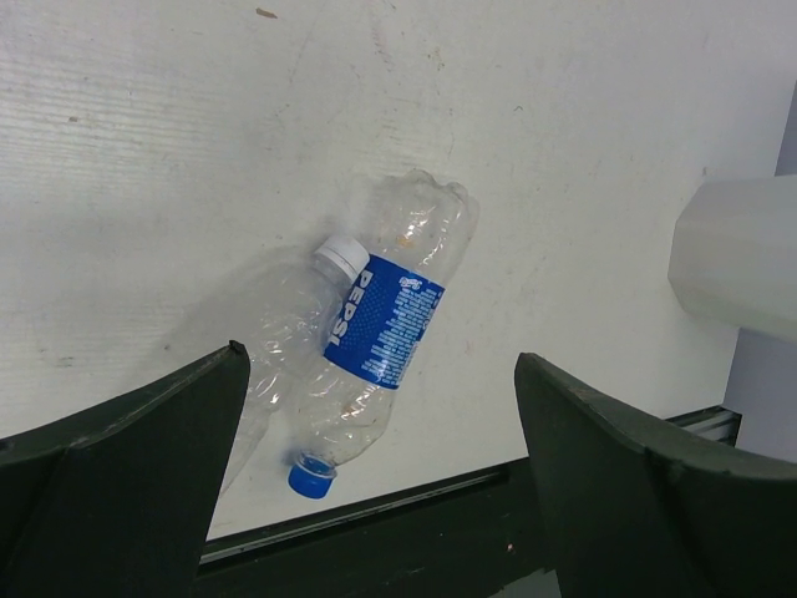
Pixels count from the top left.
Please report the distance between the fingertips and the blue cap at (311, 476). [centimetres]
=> About 21.4cm.
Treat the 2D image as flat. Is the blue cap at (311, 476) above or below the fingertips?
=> Below.
